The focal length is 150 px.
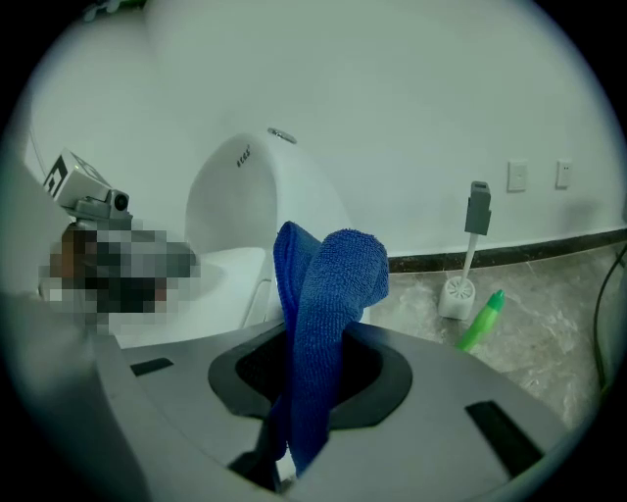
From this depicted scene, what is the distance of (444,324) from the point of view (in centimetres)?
34.6

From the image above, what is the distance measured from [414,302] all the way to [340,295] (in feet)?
1.76

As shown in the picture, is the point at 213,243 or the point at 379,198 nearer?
the point at 213,243

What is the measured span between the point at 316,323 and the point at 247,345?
0.04m

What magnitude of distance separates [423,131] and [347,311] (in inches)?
19.45

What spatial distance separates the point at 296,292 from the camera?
0.10m

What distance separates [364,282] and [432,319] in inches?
19.80

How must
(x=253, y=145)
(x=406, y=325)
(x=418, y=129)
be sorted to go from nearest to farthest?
(x=253, y=145) < (x=418, y=129) < (x=406, y=325)

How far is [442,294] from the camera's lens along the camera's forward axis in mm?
379

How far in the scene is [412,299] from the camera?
1.525ft

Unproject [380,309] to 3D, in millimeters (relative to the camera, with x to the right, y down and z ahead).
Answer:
(246, 226, 497)

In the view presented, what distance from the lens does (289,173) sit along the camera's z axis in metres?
0.15

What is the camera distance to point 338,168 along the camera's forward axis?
44.6cm

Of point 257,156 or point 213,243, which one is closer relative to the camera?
point 257,156

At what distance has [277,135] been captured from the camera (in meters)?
0.18

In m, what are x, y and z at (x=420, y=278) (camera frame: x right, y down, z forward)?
(0.427, 0.122, 0.510)

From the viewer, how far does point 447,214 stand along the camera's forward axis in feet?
1.24
